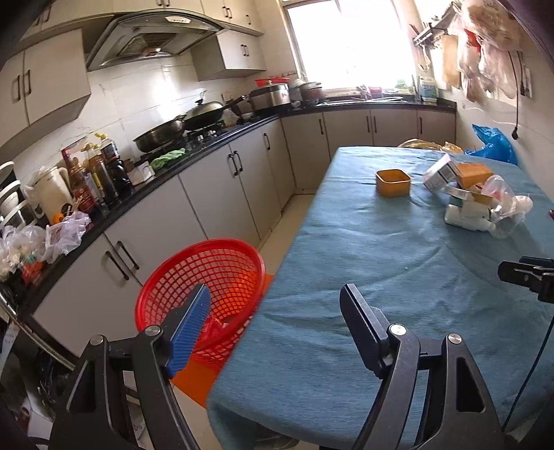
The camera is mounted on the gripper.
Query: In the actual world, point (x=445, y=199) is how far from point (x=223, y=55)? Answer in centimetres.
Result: Approximately 173.3 centimetres.
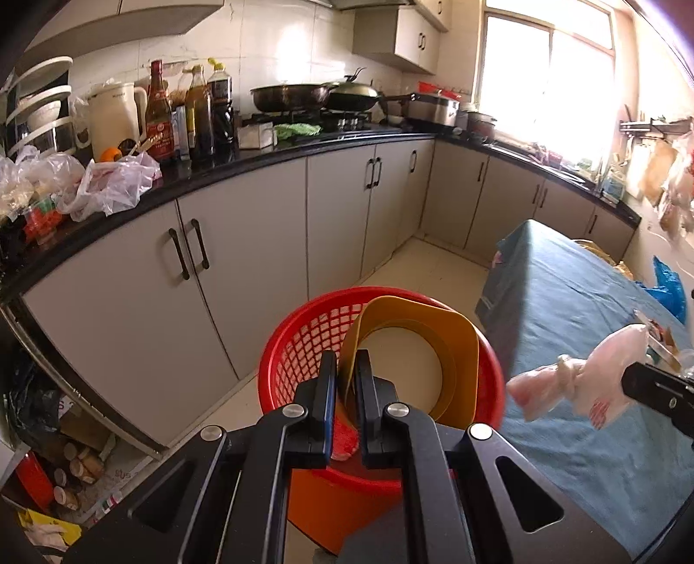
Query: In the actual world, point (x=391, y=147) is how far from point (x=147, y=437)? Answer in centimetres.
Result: Approximately 144.8 centimetres.
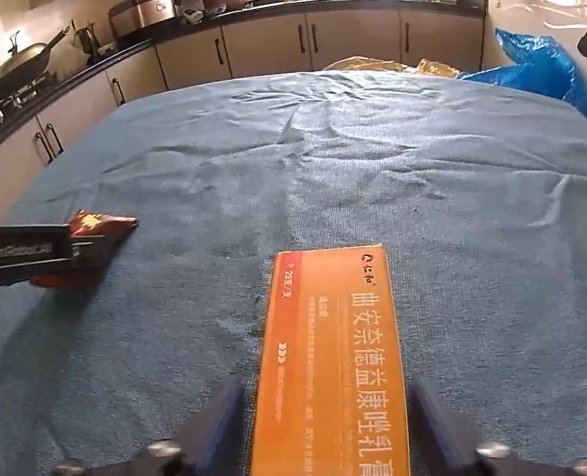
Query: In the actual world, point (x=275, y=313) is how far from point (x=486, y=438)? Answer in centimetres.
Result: Approximately 9.2 centimetres.
